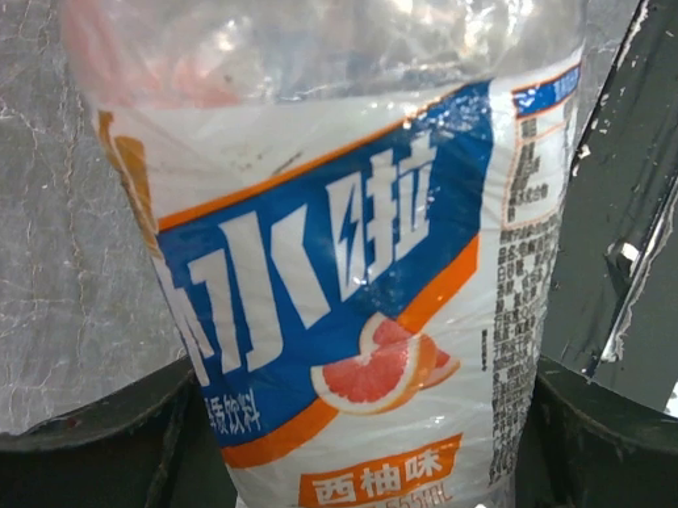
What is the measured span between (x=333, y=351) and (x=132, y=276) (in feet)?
0.761

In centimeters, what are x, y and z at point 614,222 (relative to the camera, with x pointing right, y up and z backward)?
(16.0, 1.8, -28.8)

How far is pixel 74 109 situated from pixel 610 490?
0.281 meters

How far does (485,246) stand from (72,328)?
0.263 meters

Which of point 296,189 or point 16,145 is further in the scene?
point 16,145

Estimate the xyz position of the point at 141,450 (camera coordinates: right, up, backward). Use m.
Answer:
(-0.028, -0.028, -0.075)

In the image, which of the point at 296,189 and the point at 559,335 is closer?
the point at 296,189

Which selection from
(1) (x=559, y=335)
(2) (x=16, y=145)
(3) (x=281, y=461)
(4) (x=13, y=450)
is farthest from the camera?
(1) (x=559, y=335)

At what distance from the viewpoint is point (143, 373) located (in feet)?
0.907

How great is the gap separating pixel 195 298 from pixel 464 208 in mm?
36

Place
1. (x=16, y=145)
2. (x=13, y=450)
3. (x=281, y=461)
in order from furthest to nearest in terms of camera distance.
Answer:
(x=16, y=145), (x=281, y=461), (x=13, y=450)

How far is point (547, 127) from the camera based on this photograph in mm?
63

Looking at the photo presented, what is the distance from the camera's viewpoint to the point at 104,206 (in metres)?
0.270

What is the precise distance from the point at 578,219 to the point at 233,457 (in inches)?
10.35

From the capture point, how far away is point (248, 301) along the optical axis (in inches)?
2.59

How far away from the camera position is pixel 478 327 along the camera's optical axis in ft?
0.226

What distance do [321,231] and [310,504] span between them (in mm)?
44

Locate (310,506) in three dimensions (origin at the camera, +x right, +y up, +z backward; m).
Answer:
(-0.004, -0.038, -0.077)

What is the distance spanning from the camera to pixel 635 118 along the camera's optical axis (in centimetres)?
28.5

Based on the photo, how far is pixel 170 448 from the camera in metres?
0.085

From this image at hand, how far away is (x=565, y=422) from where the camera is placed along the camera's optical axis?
0.078m

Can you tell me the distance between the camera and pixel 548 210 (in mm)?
69

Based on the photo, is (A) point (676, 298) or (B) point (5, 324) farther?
(A) point (676, 298)
